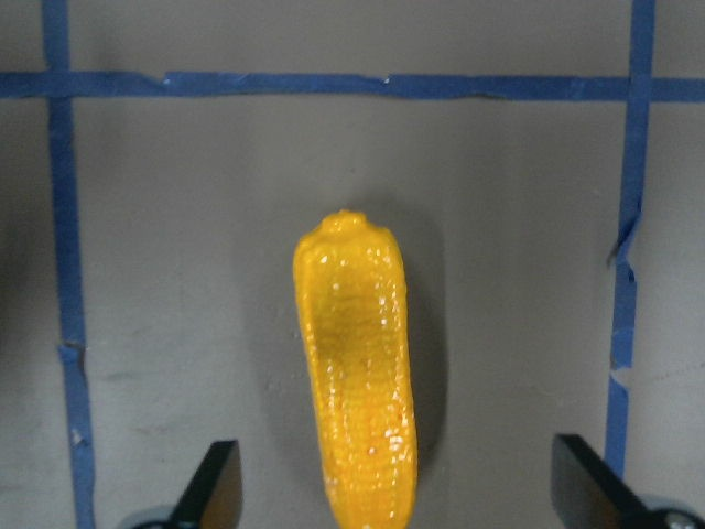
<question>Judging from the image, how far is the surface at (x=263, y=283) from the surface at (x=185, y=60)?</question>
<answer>Approx. 9.4 cm.</answer>
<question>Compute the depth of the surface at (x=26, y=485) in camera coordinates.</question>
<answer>Approx. 22.0 cm.</answer>
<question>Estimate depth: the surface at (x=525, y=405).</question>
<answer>Approx. 22.7 cm.</answer>
